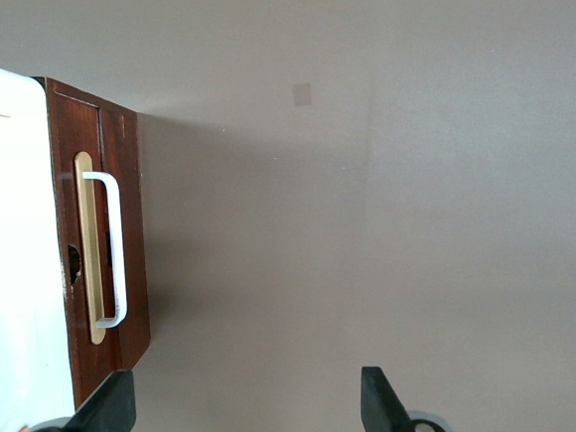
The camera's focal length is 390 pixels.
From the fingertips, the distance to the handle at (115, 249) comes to 307 millimetres.
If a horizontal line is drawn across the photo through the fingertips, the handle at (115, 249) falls above it.
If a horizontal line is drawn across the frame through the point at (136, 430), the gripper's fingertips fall above it.
